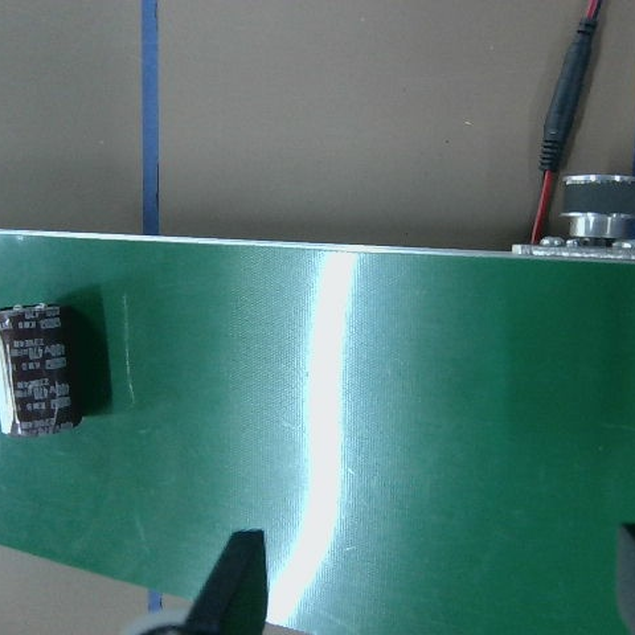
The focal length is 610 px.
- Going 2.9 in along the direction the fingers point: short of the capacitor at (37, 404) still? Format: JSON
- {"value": true}
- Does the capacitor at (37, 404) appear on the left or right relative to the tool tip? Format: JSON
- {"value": "left"}
